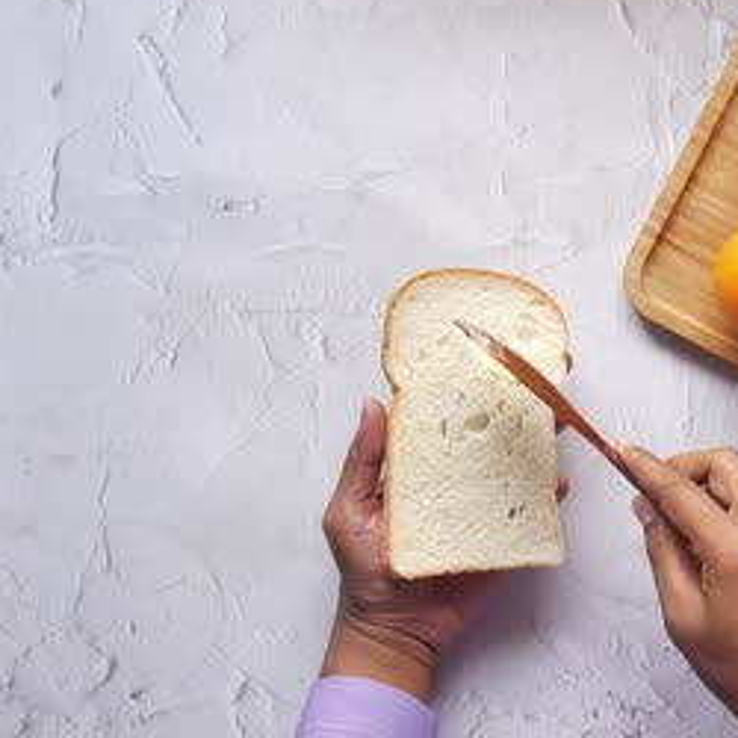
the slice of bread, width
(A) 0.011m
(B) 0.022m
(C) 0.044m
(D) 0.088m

D

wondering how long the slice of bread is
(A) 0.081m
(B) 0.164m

B

